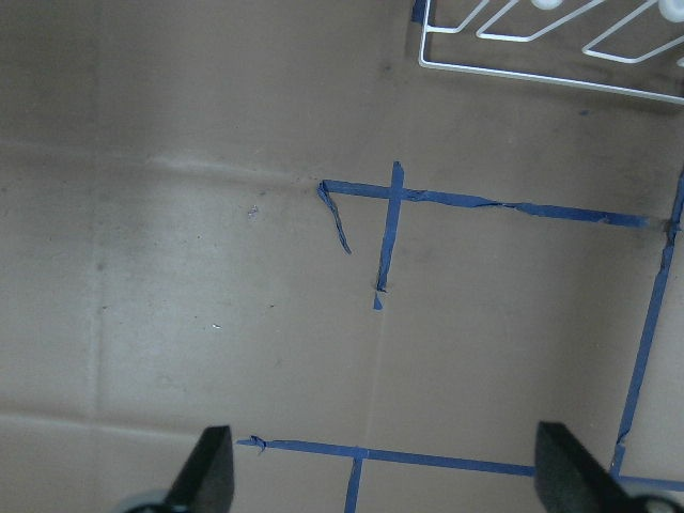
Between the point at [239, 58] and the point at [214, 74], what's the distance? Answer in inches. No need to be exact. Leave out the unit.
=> 1
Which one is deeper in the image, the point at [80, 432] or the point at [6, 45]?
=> point at [80, 432]
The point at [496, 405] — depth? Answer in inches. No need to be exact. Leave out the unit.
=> 18
